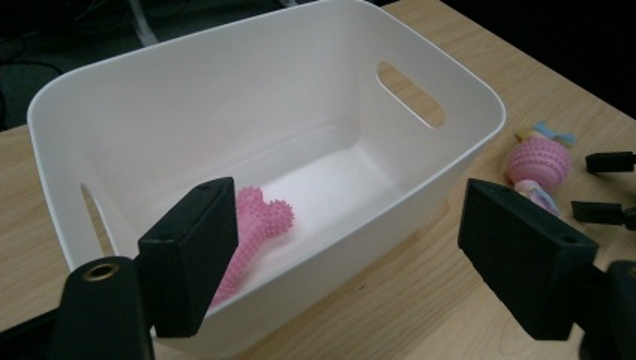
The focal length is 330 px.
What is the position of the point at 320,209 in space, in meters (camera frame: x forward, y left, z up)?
(0.324, -0.002, -0.029)

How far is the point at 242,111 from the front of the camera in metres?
0.302

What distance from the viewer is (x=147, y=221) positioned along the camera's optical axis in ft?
0.964

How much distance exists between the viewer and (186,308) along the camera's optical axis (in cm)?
6.2

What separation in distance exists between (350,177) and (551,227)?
28.2 cm

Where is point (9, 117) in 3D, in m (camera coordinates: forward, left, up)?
(1.200, 1.144, 0.232)

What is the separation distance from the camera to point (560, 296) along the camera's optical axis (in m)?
0.064

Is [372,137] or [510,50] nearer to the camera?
[372,137]

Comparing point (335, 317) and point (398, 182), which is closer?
point (335, 317)

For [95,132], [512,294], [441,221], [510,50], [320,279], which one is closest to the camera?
[512,294]

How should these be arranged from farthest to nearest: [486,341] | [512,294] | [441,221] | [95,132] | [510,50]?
[510,50]
[441,221]
[486,341]
[95,132]
[512,294]

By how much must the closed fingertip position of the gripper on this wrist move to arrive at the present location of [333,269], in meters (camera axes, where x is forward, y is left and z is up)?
(0.085, 0.000, -0.047)

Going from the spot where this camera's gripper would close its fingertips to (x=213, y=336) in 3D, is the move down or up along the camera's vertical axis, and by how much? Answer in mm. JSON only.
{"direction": "down", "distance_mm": 69}

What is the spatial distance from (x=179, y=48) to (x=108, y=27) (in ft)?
5.673

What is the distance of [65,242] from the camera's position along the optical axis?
0.142m

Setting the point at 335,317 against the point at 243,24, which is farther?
the point at 335,317

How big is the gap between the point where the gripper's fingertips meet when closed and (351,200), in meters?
0.221

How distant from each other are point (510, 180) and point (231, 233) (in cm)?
37.2

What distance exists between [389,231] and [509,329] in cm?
16.0

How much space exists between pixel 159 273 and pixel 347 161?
1.011ft

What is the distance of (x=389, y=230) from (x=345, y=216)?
4.44 inches

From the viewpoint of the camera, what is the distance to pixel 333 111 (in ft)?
1.173

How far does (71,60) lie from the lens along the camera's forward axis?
140.0 centimetres

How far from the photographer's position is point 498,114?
0.691 feet

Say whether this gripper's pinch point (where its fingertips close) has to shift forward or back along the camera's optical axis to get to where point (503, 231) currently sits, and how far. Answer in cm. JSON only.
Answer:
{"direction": "back", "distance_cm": 3.7}

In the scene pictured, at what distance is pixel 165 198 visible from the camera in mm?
307

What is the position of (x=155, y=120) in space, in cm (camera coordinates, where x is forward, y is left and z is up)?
(25.5, 12.8, 4.7)
